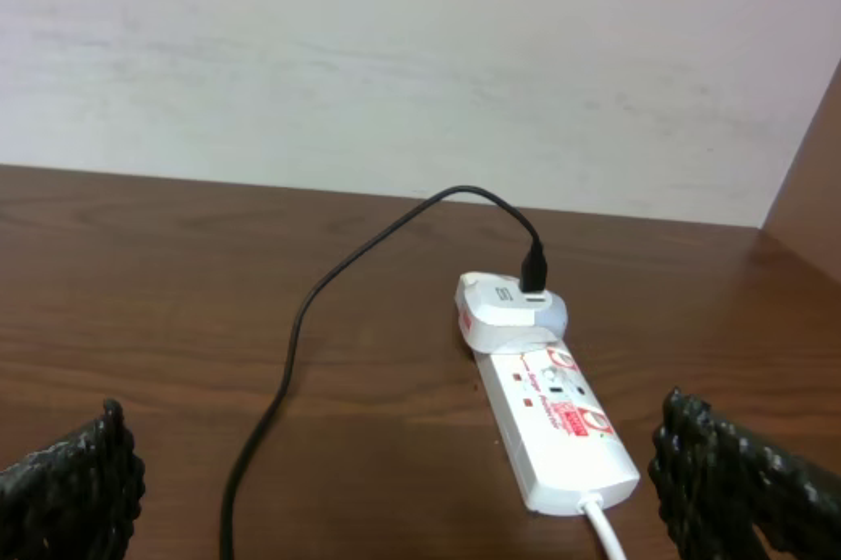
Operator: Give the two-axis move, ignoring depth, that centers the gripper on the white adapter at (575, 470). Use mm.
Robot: right: 99, then down: 140
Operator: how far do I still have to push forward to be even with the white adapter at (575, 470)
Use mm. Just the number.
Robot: 135
